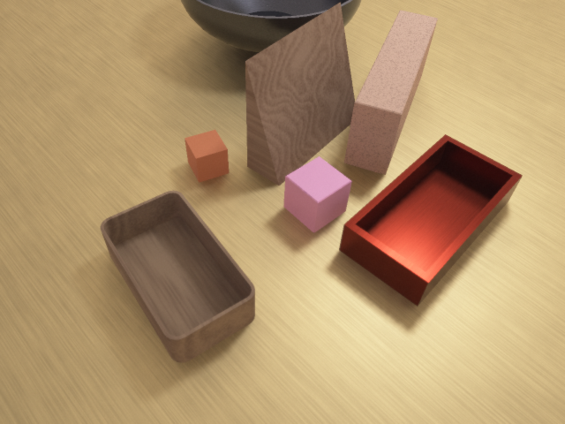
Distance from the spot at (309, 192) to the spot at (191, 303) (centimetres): 11 centimeters
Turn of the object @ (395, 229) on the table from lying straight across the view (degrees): 47 deg
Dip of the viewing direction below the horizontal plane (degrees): 49 deg
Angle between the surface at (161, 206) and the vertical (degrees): 0 deg
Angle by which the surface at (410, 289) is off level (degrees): 90 deg
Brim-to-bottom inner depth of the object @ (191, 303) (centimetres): 3 centimeters
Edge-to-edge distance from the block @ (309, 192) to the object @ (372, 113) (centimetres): 4 centimeters
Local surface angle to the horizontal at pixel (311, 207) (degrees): 90 deg
